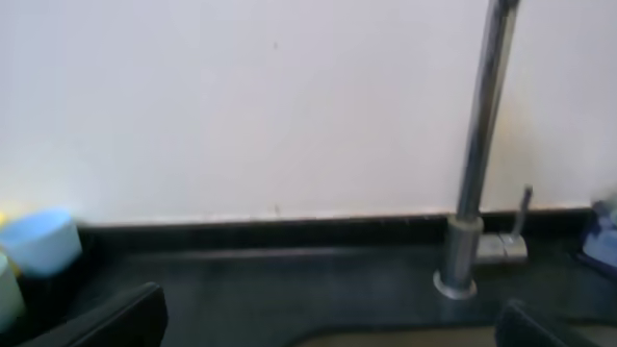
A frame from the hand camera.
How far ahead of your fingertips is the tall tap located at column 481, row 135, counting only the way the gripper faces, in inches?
Around 10.5 inches to go.
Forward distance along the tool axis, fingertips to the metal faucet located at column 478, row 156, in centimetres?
26.4 centimetres along the approach axis.
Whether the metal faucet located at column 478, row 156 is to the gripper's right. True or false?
True
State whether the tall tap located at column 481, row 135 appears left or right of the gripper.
I'd say right.
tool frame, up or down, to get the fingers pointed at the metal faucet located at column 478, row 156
Shift down.
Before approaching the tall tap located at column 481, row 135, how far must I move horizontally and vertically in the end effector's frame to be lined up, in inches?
You'd move 5.8 inches right and 1.5 inches down.
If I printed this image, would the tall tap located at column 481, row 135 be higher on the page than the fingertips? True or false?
True.
